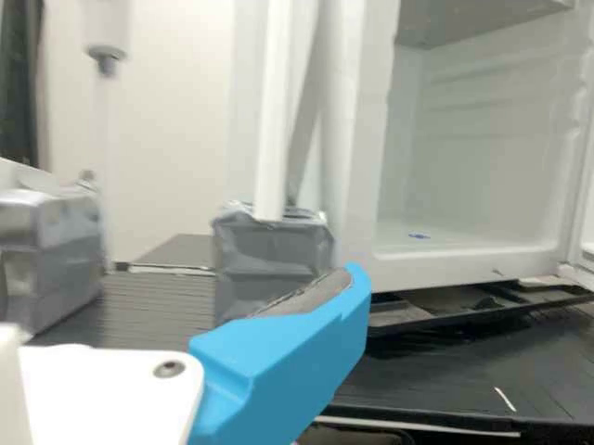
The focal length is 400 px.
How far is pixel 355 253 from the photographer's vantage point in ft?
1.154

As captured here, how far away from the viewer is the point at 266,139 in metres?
0.304

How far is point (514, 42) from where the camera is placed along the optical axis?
52.6 centimetres

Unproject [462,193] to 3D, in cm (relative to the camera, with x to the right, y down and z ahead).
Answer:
(24.0, -4.3, 60.3)

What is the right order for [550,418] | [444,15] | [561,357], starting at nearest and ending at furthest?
1. [550,418]
2. [561,357]
3. [444,15]

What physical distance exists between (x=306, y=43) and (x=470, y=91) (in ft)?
1.036

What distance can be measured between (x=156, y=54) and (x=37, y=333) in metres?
0.955

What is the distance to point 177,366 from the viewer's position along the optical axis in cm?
7.0

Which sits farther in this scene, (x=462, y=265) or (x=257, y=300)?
(x=462, y=265)

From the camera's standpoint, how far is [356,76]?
32.6 cm

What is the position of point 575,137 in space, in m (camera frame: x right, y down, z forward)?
(0.316, -0.098, 0.471)

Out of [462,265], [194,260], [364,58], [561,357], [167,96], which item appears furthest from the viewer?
[167,96]

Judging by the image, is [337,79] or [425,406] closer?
[425,406]

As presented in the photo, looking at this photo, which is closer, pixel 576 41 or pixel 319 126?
pixel 319 126

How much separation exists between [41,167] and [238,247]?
1104 mm

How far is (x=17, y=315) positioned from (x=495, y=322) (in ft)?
1.446

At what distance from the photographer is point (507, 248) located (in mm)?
454

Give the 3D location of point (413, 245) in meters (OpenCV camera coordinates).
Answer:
(0.119, 0.024, 0.429)

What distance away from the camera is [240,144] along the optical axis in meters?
0.570

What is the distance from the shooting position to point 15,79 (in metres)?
1.035

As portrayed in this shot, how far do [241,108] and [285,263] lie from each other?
1.037 feet

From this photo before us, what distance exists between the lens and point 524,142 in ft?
1.698

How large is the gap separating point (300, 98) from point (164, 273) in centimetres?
30.1
